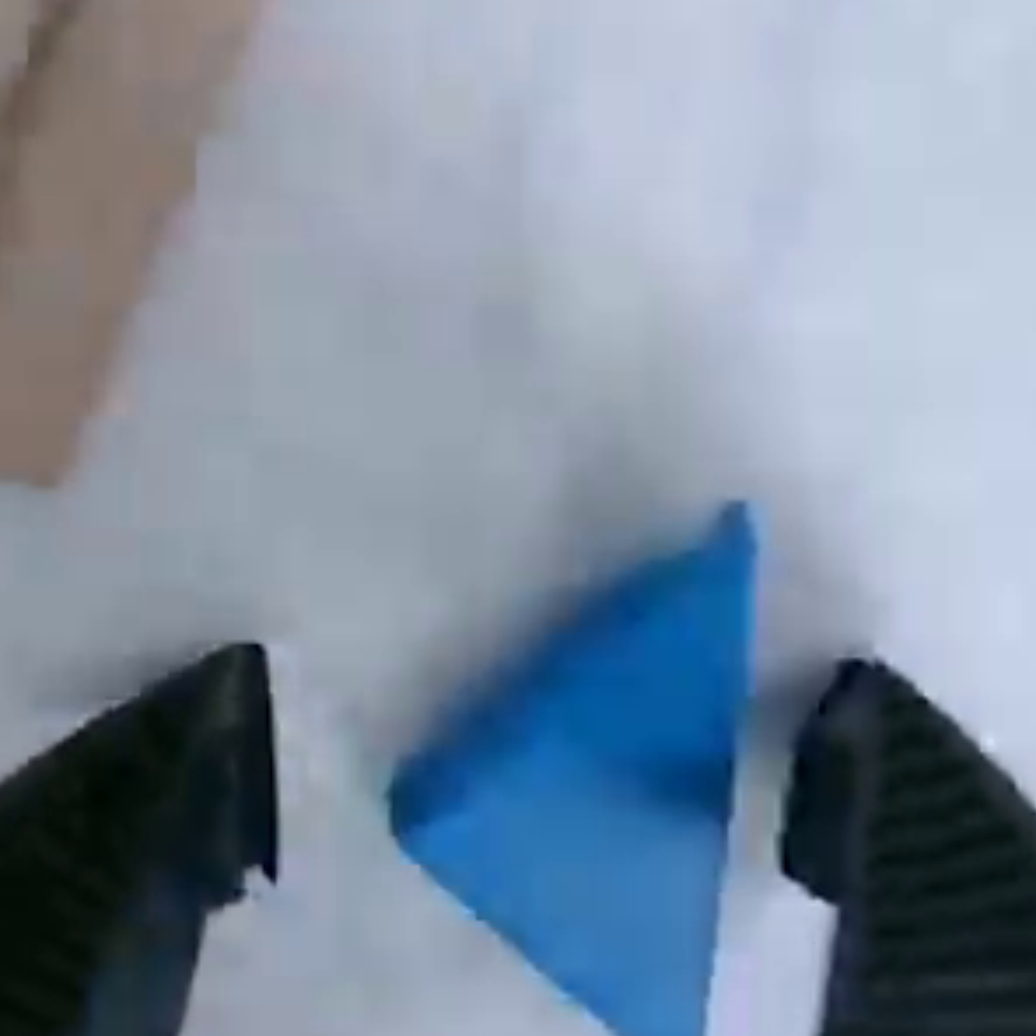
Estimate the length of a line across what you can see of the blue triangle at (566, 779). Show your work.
Real size ≈ 2.4 cm
Edge pixels: (407, 759), (737, 801)
Size in pixels = √((737 - 407)² + (801 - 759)²) = 333 px
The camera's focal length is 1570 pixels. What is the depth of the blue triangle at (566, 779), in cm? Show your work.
Depth = focal length · real size / size in pixels = 1570 · 2.4 / 333 = 11.3 cm
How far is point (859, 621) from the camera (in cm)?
11.4
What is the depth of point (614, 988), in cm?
11.9
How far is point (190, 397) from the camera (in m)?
0.111
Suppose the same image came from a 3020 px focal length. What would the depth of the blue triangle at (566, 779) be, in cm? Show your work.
Depth = focal length · real size / size in pixels = 3020 · 2.4 / 333 = 21.8 cm
